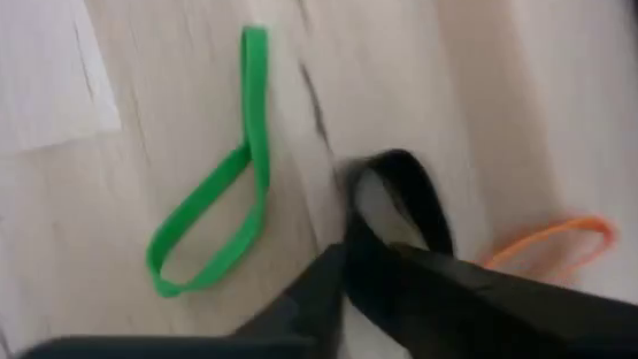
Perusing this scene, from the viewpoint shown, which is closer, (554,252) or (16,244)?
(16,244)

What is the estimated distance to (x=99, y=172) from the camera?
107 mm

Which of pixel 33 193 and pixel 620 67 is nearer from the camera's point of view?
pixel 33 193

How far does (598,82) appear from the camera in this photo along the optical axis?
0.141 meters

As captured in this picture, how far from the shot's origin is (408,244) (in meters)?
0.116

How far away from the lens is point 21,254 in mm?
102

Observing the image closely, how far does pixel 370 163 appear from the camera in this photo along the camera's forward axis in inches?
4.70

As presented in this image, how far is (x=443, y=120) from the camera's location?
12.8cm

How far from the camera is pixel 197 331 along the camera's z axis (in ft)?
0.357

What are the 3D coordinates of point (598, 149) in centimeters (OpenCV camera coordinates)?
(10.8, -1.2, 13.9)

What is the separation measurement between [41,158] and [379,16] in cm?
11.1

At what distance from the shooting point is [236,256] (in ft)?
0.352

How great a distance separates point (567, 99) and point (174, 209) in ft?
0.475

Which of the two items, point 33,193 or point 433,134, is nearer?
point 33,193

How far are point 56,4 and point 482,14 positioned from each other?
136 mm

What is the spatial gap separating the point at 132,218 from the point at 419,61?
104 mm

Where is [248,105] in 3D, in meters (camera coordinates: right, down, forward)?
(-0.021, -0.022, 0.111)
